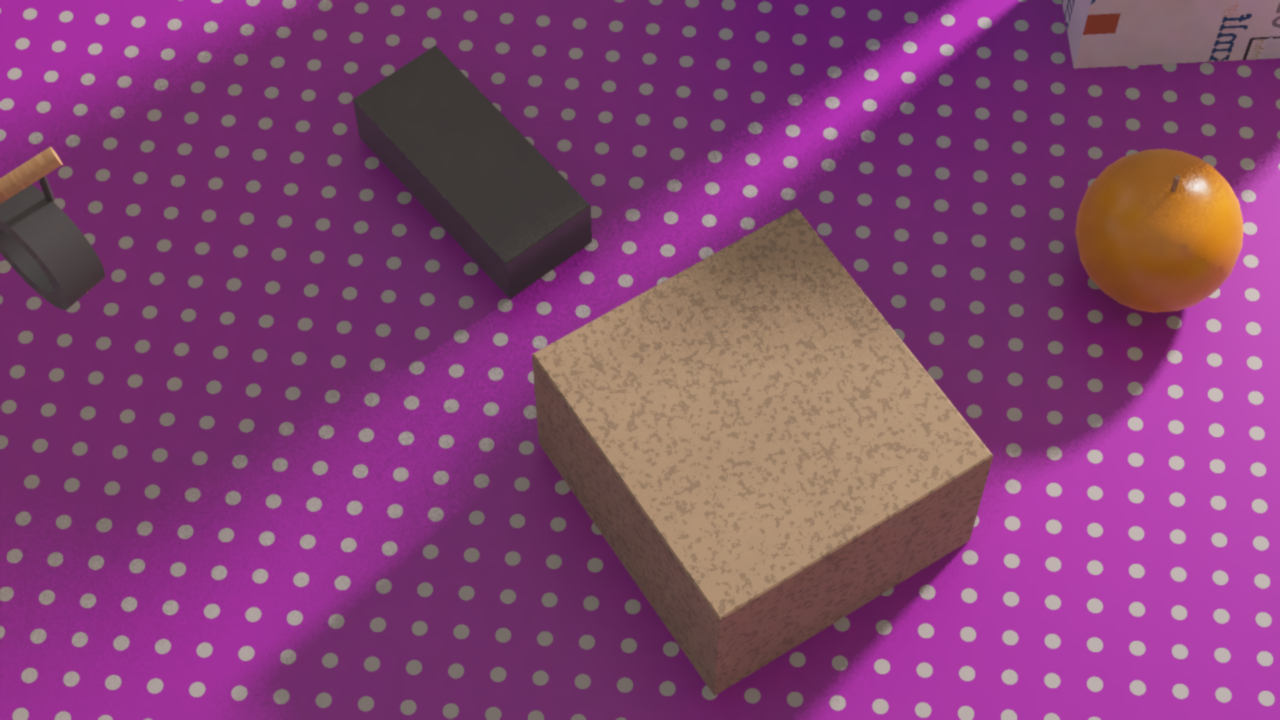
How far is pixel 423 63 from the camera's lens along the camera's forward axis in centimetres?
117.5

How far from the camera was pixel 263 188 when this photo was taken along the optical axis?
3.873ft

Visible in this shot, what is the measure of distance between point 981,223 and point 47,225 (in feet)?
1.479

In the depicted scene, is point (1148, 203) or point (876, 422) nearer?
point (876, 422)

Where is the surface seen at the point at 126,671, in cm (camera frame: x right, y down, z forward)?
(-22.2, 13.4, 106.1)

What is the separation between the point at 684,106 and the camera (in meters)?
1.203

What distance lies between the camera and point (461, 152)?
3.775 ft

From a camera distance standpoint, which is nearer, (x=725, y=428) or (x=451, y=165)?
(x=725, y=428)

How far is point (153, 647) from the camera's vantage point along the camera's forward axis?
41.99 inches

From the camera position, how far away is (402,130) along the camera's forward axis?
1.157m

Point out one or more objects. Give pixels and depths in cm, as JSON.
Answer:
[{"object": "box", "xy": [758, 448], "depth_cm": 101.7}]

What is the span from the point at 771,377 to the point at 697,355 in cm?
3.3

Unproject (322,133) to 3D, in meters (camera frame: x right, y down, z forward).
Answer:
(-0.154, -0.110, 1.196)

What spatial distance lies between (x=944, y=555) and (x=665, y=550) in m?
0.149

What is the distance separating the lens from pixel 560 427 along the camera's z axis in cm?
106.0

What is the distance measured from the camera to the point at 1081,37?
1191 mm

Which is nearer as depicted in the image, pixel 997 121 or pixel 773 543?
pixel 773 543

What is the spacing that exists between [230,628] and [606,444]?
19.1cm
